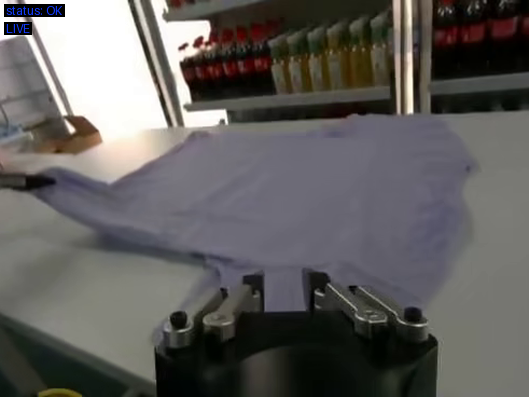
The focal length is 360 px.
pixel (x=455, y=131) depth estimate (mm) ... 544
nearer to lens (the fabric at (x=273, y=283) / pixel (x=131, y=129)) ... fabric at (x=273, y=283)
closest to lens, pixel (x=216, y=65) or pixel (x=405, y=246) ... pixel (x=405, y=246)
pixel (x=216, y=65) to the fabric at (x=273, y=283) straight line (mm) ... 1259
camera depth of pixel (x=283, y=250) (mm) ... 381
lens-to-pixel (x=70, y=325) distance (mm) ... 334
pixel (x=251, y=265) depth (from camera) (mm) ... 366
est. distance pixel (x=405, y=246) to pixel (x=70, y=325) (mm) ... 328
